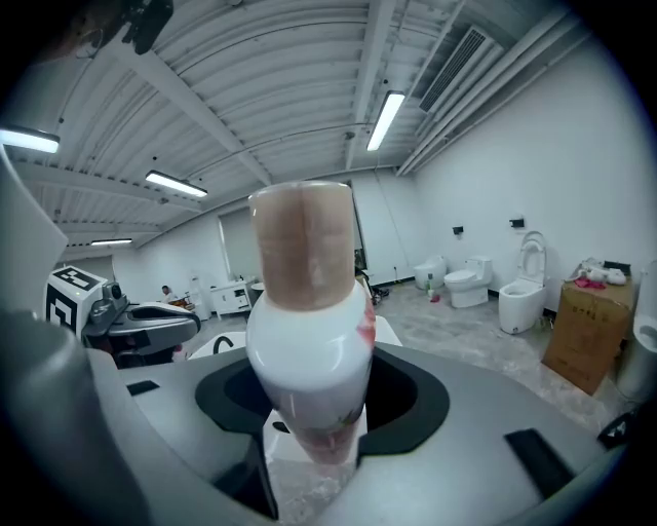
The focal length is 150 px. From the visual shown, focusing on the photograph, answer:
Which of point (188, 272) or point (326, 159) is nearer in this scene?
point (326, 159)

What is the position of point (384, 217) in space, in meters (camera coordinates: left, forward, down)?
(-1.211, 3.159, -0.998)

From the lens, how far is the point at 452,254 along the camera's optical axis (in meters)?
2.444

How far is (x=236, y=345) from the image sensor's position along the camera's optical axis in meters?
1.015

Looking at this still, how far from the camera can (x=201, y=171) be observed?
161.0cm

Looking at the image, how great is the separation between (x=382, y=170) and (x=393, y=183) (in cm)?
39.3

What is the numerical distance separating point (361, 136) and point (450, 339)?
3.041 m

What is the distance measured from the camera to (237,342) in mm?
1040

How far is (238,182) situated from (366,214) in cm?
273.2

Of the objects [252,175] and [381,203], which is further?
[381,203]

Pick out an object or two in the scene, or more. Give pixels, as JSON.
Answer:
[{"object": "bottle", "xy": [309, 350]}]

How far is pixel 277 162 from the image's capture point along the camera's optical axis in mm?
2415

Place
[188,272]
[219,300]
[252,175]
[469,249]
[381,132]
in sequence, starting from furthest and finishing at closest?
[188,272]
[219,300]
[252,175]
[469,249]
[381,132]

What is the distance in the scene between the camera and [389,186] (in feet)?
10.083

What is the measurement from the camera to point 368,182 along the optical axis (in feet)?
10.166

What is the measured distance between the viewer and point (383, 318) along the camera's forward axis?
1055 millimetres

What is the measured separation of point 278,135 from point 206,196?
2201mm

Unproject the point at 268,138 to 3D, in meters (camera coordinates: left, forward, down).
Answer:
(0.834, 1.741, -1.753)
